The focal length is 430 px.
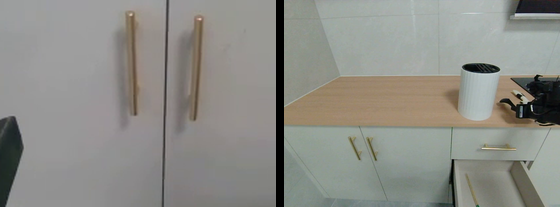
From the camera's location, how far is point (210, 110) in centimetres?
57.9

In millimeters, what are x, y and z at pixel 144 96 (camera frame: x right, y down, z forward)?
(9, -8, 577)

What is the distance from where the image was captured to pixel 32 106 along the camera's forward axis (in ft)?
1.983

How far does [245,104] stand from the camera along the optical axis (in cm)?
56.7

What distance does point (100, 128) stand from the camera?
2.020ft

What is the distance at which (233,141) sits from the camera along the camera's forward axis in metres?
0.605

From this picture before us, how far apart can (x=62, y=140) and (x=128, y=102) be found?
0.406 ft

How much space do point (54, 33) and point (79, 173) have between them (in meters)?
0.236

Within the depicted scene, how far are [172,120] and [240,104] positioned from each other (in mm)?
95

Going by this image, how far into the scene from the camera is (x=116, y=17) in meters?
0.516

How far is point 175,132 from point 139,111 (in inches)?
2.37

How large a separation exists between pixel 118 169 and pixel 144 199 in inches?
3.02

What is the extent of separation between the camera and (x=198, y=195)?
0.676 metres

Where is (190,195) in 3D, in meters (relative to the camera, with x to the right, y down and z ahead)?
(0.085, 0.148, 0.678)

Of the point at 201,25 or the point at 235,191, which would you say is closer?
the point at 201,25

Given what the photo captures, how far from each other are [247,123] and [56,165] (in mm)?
296

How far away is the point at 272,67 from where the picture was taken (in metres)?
0.532

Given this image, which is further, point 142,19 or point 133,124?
point 133,124

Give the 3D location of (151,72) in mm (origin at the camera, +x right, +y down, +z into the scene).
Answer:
(17, -39, 552)

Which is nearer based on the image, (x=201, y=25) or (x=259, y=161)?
(x=201, y=25)

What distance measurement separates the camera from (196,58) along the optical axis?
525 mm
